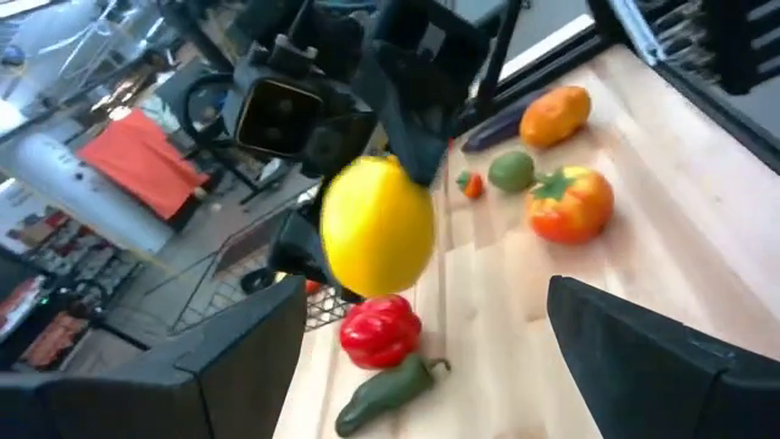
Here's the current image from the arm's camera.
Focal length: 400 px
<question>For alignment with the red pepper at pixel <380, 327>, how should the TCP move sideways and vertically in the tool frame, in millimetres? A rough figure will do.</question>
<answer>left by 24 / down by 183</answer>
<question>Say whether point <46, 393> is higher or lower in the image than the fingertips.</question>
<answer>Lower.</answer>
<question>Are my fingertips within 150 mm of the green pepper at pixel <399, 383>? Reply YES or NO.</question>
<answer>NO.</answer>
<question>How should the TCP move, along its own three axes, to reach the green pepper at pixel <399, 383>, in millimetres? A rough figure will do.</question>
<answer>left by 5 / down by 222 / forward by 211</answer>
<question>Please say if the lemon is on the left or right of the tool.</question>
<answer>left</answer>
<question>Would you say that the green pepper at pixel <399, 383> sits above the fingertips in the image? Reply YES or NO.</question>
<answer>NO.</answer>
